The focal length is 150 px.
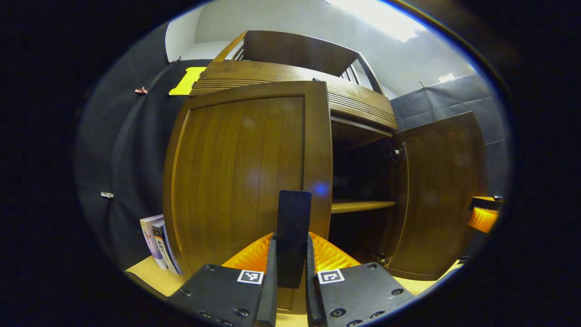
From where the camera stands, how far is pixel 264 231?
166 millimetres

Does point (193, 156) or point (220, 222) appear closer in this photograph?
point (220, 222)

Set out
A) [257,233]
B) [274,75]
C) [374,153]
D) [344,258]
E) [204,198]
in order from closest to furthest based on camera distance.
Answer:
[344,258] → [257,233] → [204,198] → [274,75] → [374,153]

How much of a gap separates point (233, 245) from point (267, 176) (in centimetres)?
12.7

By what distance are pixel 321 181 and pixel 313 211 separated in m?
0.042

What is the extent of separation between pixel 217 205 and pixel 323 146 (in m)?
0.174

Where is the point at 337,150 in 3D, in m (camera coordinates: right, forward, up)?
(0.221, 0.627, 0.074)

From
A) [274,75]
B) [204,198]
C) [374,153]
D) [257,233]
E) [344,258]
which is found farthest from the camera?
[374,153]

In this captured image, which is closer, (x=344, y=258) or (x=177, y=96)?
(x=344, y=258)

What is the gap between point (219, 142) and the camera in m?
0.200

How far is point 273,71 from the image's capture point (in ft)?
0.939

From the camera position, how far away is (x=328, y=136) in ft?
0.600

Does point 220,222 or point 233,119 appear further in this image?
point 233,119

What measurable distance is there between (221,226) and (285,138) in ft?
0.553

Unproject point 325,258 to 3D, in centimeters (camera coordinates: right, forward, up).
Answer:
(2.8, 8.5, -7.9)

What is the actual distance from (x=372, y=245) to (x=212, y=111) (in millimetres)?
611

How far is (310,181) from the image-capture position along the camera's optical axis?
172 millimetres

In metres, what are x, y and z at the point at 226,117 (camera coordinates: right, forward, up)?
(-0.099, 0.206, 0.085)

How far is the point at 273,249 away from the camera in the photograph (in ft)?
0.337

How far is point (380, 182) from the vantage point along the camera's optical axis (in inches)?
15.64

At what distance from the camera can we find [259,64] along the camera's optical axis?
0.285m

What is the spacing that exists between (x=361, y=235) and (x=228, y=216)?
0.495 metres

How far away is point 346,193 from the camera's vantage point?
0.576 meters
